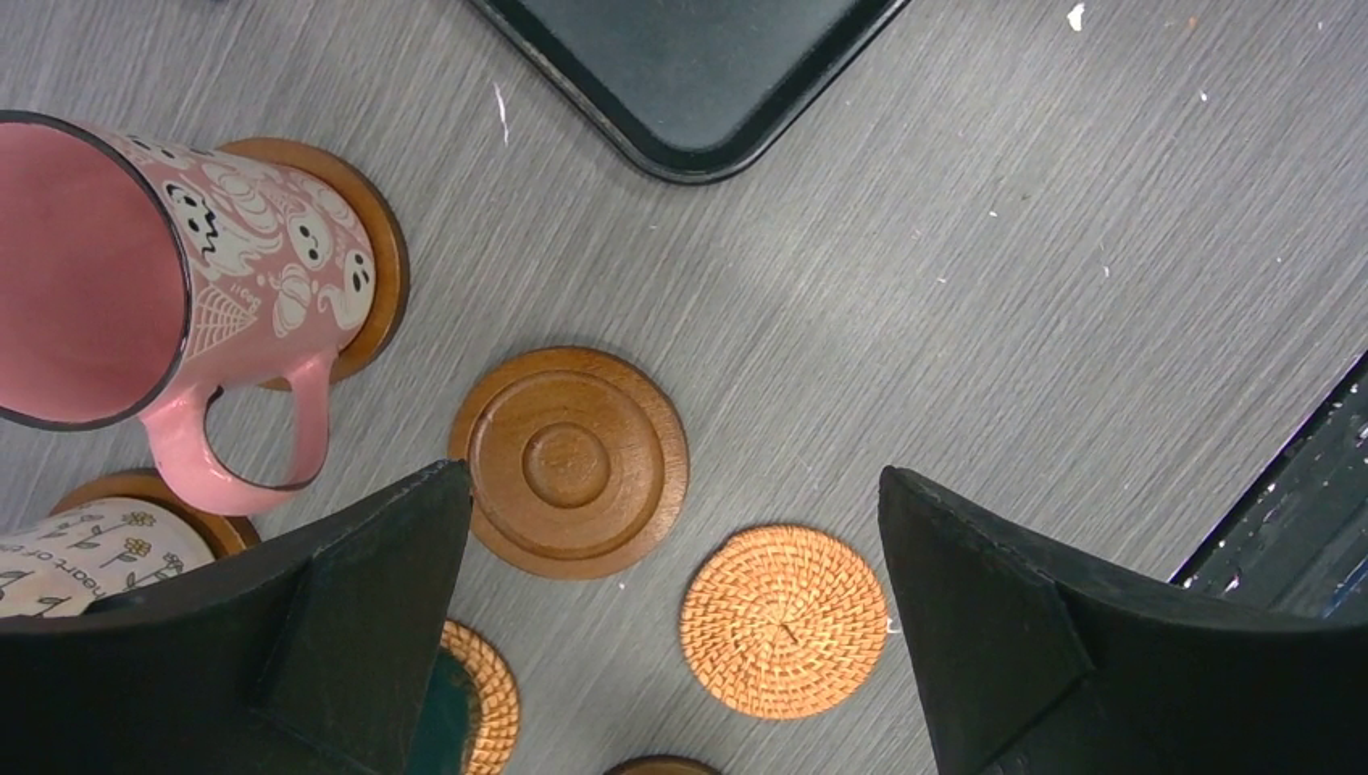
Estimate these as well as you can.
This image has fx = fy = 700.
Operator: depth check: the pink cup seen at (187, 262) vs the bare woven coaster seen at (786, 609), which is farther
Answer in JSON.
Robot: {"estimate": "bare woven coaster"}
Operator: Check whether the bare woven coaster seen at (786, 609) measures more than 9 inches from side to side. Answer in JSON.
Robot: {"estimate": false}
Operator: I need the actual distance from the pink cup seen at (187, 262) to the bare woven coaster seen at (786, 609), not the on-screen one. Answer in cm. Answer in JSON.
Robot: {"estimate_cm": 27.2}
